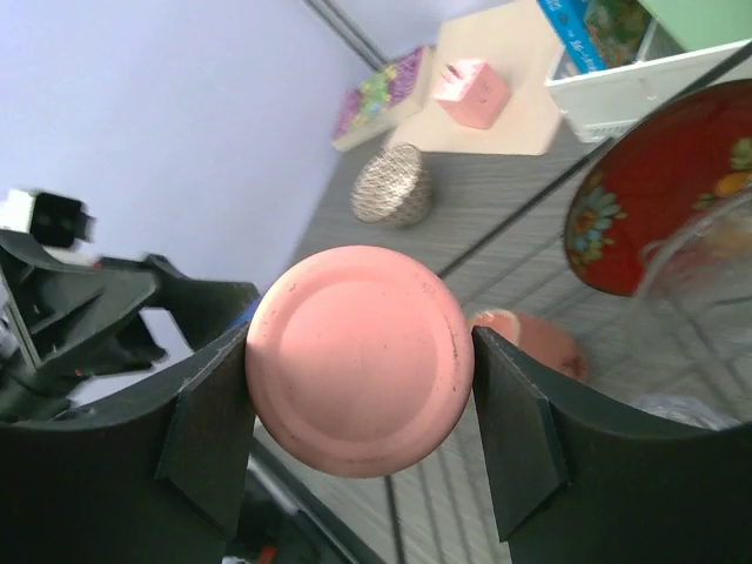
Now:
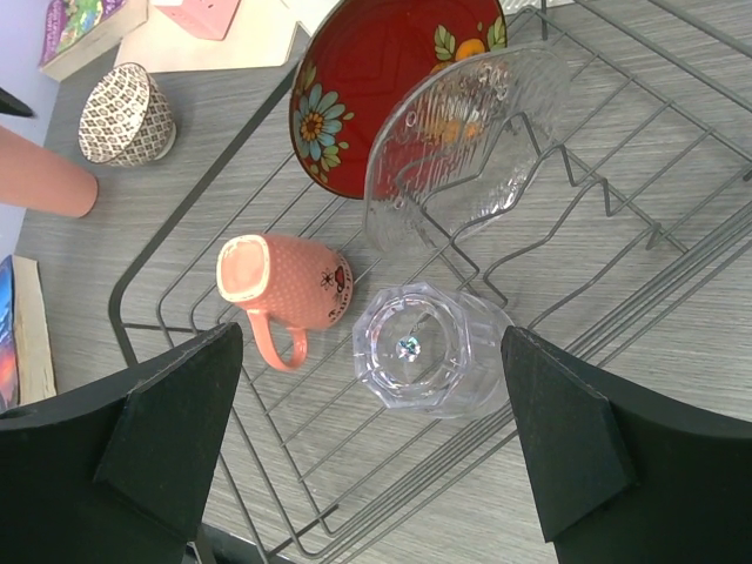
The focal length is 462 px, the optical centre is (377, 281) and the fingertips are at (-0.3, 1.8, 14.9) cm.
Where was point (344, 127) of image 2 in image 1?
[613, 225]
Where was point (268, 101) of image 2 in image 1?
[541, 193]
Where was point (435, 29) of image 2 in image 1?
[735, 142]
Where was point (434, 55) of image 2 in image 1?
[726, 165]
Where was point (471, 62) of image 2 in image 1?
out of view
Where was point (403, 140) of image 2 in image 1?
[688, 247]
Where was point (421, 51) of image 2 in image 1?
[710, 159]
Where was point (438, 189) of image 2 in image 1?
[716, 303]
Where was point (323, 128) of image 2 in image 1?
[593, 224]
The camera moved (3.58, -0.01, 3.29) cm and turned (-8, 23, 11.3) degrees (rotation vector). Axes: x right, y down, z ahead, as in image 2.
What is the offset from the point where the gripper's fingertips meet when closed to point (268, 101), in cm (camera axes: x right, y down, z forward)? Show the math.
In image 1: (541, 193)
Lens distortion: small
Without the rotation = (541, 193) rotated by (8, -23, -11.3) degrees = (326, 117)
Disparity in x = 326 - 268 = 58 px
Pixels from centre = 326 - 377 = -51 px
Depth = (focal length × move right - pixels from centre × move ahead) / disparity = (462 × 3.58 - (-51) × 3.29) / 58 = (1653.96 - (-167.79)) / 58 = 1821.75 / 58 = 31.4 cm
Right of the camera = (x - centre x) × depth / focal length = (268 - 377) × 31.4 / 462 = -7.4 cm
Down from the camera = (y - centre y) × depth / focal length = (101 - 281) × 31.4 / 462 = -12.2 cm
From the fingertips = (right, down, depth) - fingertips = (-7.4, -12.2, 31.4) - (-0.3, 1.8, 14.9) = (-7.1, -14.0, 16.5) cm
Between the fingers? no
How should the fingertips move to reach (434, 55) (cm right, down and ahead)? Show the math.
In image 1: (726, 165)
Lens distortion: too large to triangulate
Depth ≈ 29.7 cm
Right of the camera = (x - centre x) × depth / focal length = (434 - 377) × 29.7 / 462 = 3.7 cm
Down from the camera = (y - centre y) × depth / focal length = (55 - 281) × 29.7 / 462 = -14.5 cm
From the fingertips = (right, down, depth) - fingertips = (3.7, -14.5, 29.7) - (-0.3, 1.8, 14.9) = (4.0, -16.3, 14.8) cm
Between the fingers? no
